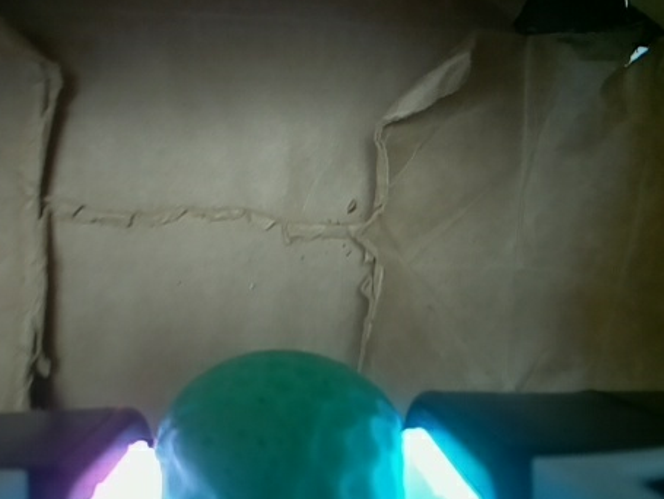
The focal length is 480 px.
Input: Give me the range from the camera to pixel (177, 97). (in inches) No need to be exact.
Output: 6 in
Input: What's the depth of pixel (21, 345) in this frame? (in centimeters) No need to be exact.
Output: 13 cm
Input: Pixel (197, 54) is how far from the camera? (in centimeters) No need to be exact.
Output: 14 cm
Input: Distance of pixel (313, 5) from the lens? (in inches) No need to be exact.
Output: 6 in
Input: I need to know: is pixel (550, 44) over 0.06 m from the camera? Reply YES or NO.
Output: YES
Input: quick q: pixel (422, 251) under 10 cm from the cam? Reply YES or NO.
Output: NO
